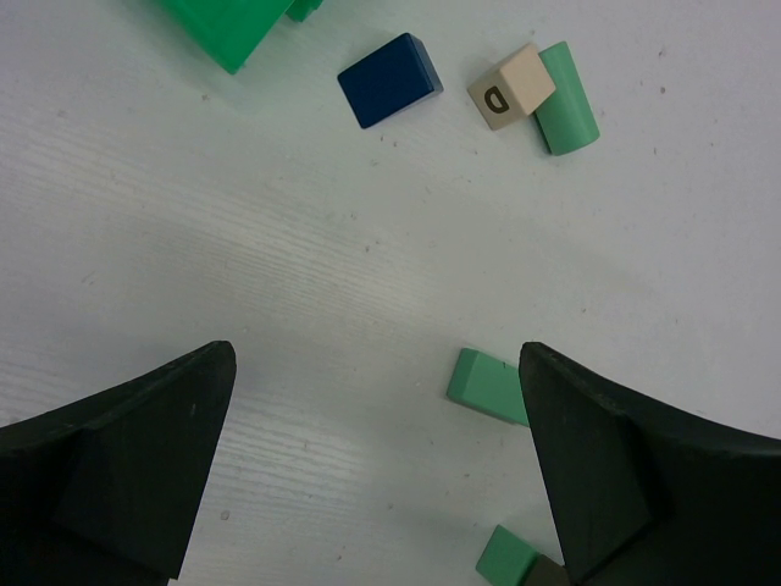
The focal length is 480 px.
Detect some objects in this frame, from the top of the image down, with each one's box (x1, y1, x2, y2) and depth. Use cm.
1. dark blue block: [338, 33, 443, 128], 22.9 cm
2. green cylinder: [536, 42, 600, 155], 27.3 cm
3. wooden letter cube: [469, 44, 555, 131], 25.3 cm
4. green block: [447, 348, 528, 426], 26.3 cm
5. green block: [476, 525, 539, 586], 26.8 cm

